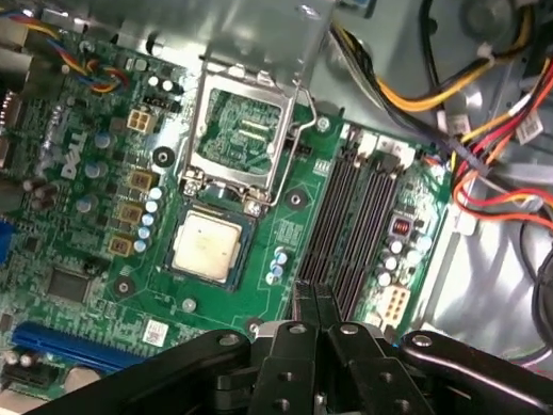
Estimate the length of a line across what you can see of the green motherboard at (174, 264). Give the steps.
True span ≈ 22.8 cm
Opposite edges: (1, 219), (407, 326)
Span in pixels = √((407 - 1)² + (326 - 219)²) = 420 px
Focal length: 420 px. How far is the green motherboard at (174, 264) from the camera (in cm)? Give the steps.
Distance from the camera = focal length × true span / span in pixels = 420 × 22.8 / 420 = 22.8 cm
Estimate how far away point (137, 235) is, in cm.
22.7
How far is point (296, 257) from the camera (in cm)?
23.2
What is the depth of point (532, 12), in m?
0.223
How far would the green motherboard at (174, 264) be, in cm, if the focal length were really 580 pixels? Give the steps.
Distance from the camera = focal length × true span / span in pixels = 580 × 22.8 / 420 = 31.5 cm
